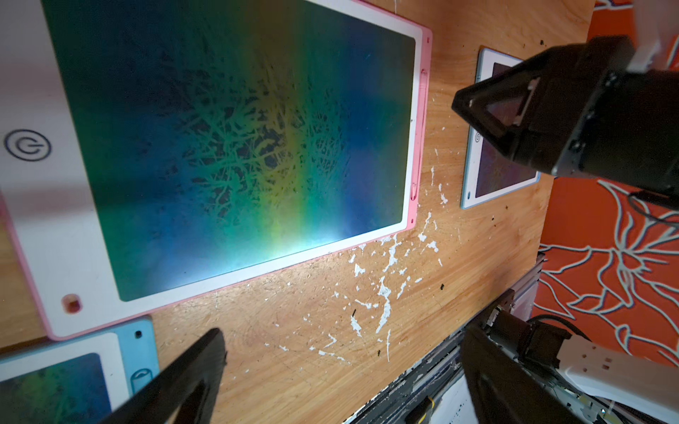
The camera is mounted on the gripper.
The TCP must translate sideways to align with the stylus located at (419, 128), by 0.081 m right.
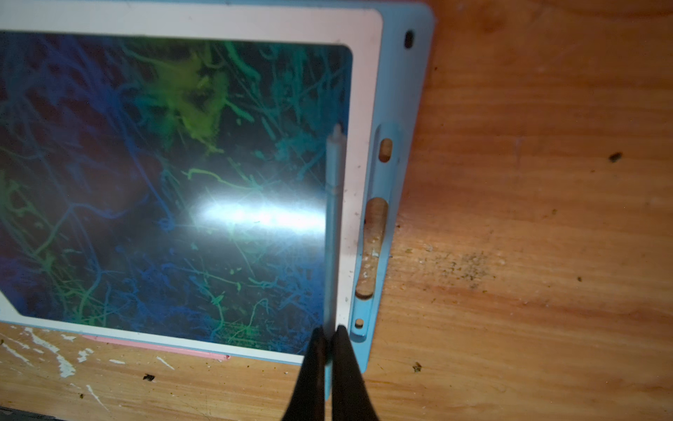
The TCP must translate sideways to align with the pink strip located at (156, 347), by 0.132 m left.
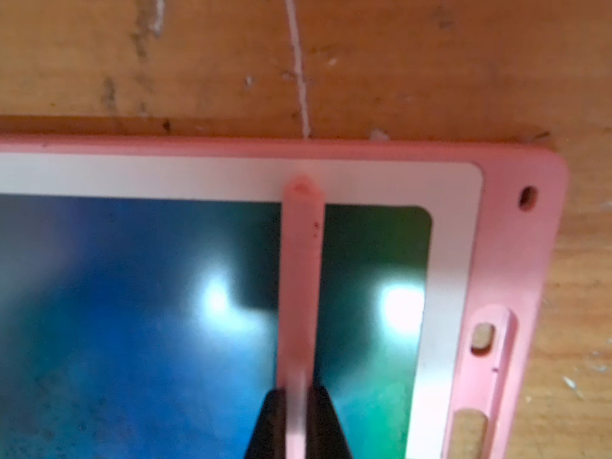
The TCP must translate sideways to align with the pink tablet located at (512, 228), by 0.044 m right.
